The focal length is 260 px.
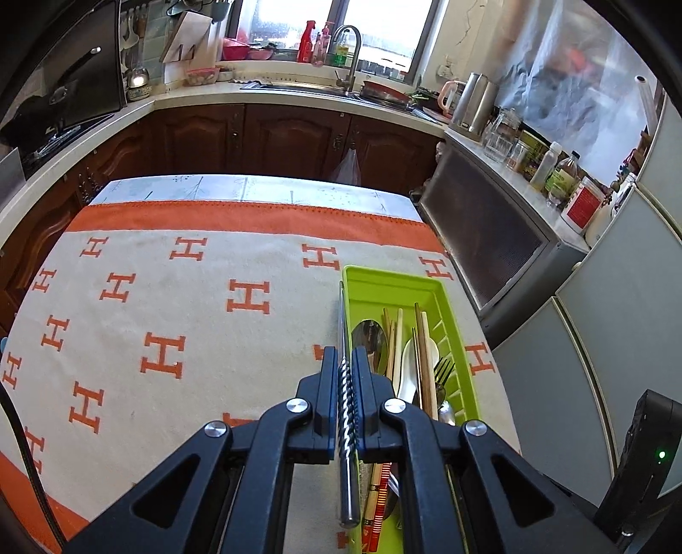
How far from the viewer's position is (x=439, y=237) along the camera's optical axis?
0.85 meters

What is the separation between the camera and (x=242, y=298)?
270 mm

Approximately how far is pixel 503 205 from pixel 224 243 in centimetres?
68.2

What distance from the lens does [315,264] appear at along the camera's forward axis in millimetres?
328

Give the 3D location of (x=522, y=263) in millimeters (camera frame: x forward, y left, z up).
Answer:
(531, -453, 64)

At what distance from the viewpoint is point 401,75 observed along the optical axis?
3.527ft

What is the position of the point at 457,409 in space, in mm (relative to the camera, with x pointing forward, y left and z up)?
(212, -112, -114)

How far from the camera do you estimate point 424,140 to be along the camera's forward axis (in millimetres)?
854

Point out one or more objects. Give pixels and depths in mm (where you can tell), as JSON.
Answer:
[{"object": "green tray", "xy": [463, 371], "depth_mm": 222}, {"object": "H-patterned cloth", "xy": [171, 307], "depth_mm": 241}, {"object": "metal chopstick", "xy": [342, 324]}]

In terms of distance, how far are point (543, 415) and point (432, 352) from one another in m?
0.45

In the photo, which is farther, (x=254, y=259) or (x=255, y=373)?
(x=254, y=259)

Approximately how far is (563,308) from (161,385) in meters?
0.70

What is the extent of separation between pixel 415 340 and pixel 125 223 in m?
0.45

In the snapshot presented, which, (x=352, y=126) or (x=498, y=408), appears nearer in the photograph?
(x=498, y=408)

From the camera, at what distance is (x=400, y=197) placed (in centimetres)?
52.2

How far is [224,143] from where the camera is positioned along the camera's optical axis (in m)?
0.76

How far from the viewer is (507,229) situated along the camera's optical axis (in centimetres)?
58.0

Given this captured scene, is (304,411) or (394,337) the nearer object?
(304,411)
